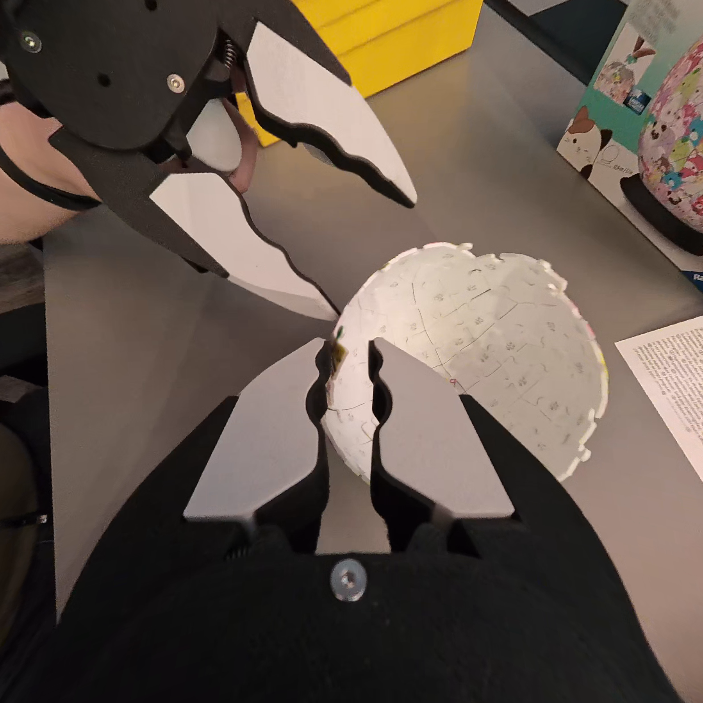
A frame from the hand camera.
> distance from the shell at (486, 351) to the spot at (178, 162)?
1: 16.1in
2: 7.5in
2
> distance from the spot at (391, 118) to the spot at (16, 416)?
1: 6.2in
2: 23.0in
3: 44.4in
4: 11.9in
2
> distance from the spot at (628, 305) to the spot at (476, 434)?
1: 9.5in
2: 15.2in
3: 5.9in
1
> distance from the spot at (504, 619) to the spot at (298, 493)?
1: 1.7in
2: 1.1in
1
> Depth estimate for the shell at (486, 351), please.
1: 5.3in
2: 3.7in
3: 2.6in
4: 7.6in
4
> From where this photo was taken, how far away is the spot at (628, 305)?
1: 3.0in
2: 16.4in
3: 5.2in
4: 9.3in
4
